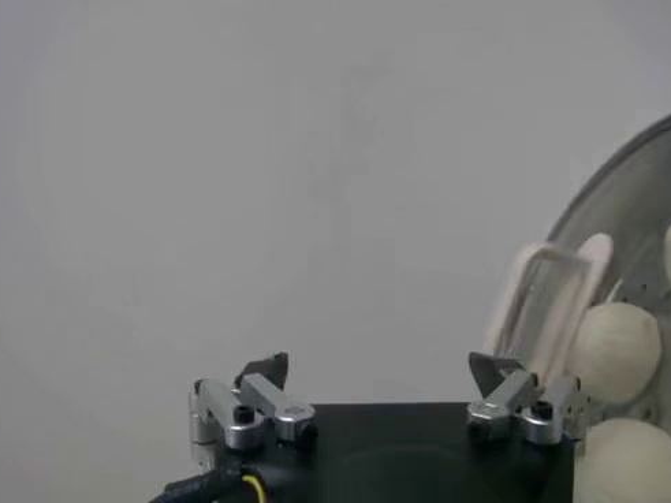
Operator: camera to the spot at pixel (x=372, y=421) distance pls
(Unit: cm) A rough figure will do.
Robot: Its depth is about 17 centimetres.
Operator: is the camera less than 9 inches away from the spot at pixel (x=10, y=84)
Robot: no
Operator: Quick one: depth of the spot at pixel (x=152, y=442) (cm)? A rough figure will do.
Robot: Roughly 59 centimetres from the viewpoint.
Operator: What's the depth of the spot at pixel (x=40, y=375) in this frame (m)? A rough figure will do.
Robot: The spot at pixel (x=40, y=375) sits about 0.59 metres away.
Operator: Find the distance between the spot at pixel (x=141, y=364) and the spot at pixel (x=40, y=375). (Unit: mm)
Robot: It comes to 134 millimetres.
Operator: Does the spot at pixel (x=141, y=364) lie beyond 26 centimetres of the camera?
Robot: yes
